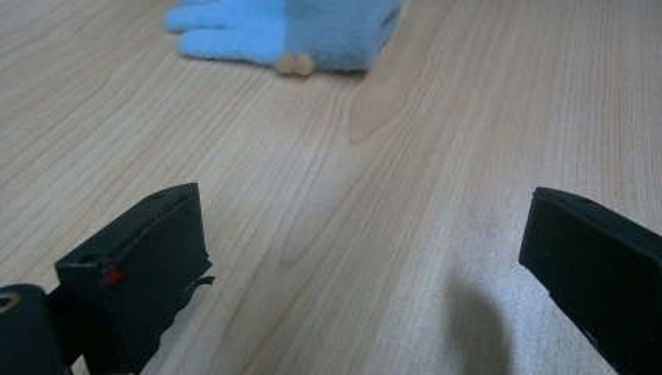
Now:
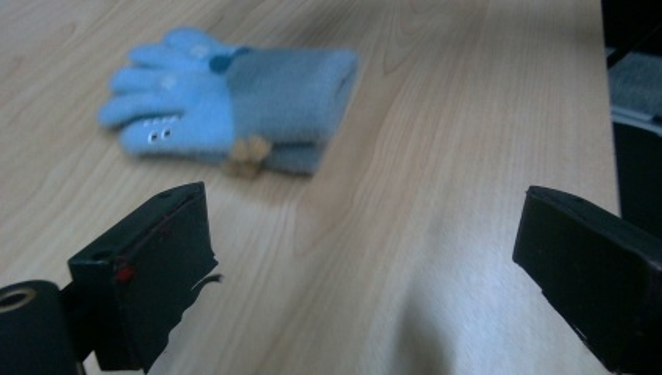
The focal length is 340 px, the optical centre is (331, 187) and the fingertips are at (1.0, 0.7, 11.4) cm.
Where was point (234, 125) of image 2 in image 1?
[285, 41]
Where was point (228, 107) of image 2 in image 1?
[282, 24]
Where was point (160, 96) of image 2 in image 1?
[217, 10]
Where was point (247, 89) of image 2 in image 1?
[301, 12]
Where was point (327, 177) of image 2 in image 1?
[380, 79]
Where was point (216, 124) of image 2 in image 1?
[268, 38]
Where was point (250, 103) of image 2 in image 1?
[302, 24]
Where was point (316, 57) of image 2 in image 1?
out of view
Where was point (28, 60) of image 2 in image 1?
out of view
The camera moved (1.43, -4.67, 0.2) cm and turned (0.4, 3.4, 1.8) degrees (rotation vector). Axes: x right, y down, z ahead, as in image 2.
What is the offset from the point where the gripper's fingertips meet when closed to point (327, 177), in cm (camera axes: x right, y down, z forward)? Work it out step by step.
Match in image 1: (380, 79)
Lens distortion: small
Corrected for the turn = (380, 79) rotated by (-0.4, -3.4, -1.8) degrees = (356, 81)
Parallax in y = 81 − 177 = -96 px
Pixels from centre = 81 − 187 = -106 px
Depth = (focal length × move down − pixels from centre × move ahead) / parallax = (340 × (-4.67) − (-106) × 0.2) / (-96) = (-1587.8 − (-21.2)) / (-96) = -1566.6 / (-96) = 16.3 cm
Right of the camera = (x − centre x) × depth / focal length = (327 − 331) × 16.3 / 340 = -0.2 cm
Down from the camera = (y − centre y) × depth / focal length = (177 − 187) × 16.3 / 340 = -0.5 cm
Offset = (right, down, depth) − fingertips = (-0.2, -0.5, 16.3) − (1.0, 0.7, 11.4) = (-1.2, -1.2, 4.9) cm
Between the fingers? no
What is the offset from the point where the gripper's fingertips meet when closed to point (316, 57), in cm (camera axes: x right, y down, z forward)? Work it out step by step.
Match in image 1: out of view, so can't triangulate
Estimated depth ≈ 16.2 cm
Right of the camera = (x − centre x) × depth / focal length = (316 − 331) × 16.2 / 340 = -0.7 cm
Down from the camera = (y − centre y) × depth / focal length = (57 − 187) × 16.2 / 340 = -6.2 cm
Offset = (right, down, depth) − fingertips = (-0.7, -6.2, 16.2) − (1.0, 0.7, 11.4) = (-1.7, -6.9, 4.8) cm
Between the fingers? no
